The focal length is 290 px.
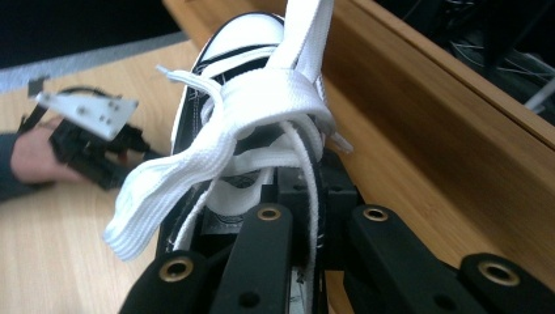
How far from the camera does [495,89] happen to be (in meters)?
0.271

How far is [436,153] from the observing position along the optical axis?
0.745 ft

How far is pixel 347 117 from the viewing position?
24.3cm

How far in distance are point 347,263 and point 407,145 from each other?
177 millimetres

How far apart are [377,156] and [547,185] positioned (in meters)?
0.131

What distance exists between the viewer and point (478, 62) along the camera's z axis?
1532mm

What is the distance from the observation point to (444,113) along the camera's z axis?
0.829ft

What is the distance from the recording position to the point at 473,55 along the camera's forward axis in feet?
5.148

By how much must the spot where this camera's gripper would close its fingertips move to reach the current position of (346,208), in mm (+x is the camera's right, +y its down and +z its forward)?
(11, 9, -29)

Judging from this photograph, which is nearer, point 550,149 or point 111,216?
point 550,149

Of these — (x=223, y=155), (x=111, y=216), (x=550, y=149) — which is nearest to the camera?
(x=223, y=155)

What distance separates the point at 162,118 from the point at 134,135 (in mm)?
95

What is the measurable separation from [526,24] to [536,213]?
1488 millimetres

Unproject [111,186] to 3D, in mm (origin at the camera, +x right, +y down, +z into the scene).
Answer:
(-197, 36, 338)

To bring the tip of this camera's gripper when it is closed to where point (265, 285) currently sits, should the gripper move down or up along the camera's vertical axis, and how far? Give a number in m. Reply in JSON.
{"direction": "down", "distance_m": 0.017}

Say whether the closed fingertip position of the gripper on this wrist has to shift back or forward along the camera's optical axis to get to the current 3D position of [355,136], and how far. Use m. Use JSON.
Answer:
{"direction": "forward", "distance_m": 0.119}

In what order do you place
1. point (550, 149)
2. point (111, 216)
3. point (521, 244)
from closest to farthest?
point (521, 244) → point (550, 149) → point (111, 216)

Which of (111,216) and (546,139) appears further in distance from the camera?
(111,216)

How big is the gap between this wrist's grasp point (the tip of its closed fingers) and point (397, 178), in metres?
0.128

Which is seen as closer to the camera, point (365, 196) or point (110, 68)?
point (365, 196)

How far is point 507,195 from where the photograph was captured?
20.9 cm

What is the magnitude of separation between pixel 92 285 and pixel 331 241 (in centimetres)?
35.4

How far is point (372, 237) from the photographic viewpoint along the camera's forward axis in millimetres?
65

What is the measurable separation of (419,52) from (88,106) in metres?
0.344

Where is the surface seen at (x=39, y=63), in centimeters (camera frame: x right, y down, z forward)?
(-108.8, -42.7, 129.6)

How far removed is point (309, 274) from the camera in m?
0.082

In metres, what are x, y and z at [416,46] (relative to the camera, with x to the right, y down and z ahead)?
(0.149, -0.118, 0.302)
